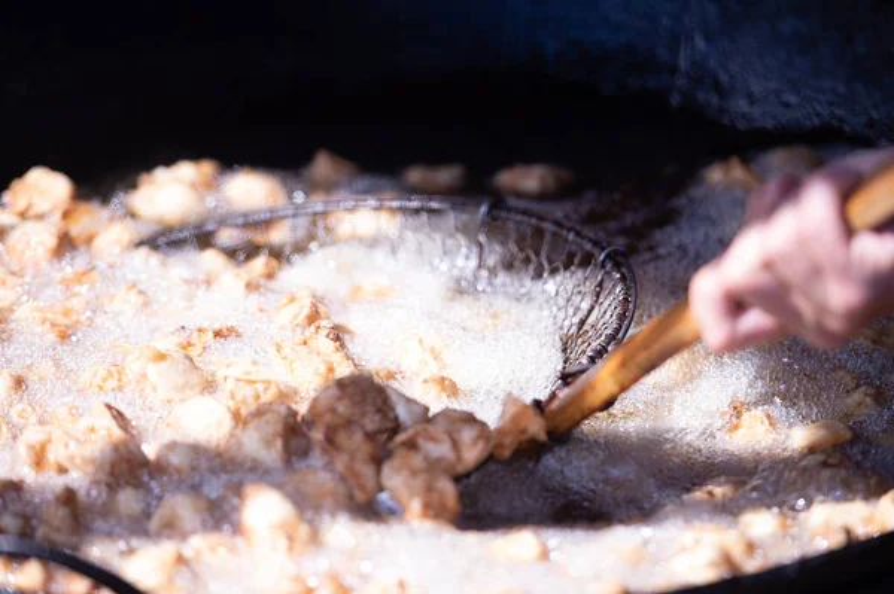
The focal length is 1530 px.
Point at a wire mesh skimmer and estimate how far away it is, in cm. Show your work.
Pixel: (459, 255)
Opposite edges: (151, 237), (633, 291)
Apparent size = √((633 - 151)² + (291 - 237)²) = 485 px
Physical size ≈ 32.6 cm
Depth = focal length · physical size / apparent size = 1530 · 32.6 / 485 = 102.8 cm
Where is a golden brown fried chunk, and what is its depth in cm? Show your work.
Pixel: (355, 407)
Opposite edges: (313, 399), (397, 416)
Apparent size = √((397 - 313)² + (416 - 399)²) = 86 px
Physical size ≈ 4.3 cm
Depth = focal length · physical size / apparent size = 1530 · 4.3 / 86 = 76.5 cm
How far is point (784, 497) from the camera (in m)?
0.782
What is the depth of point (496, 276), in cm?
101.7
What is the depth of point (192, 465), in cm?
78.1
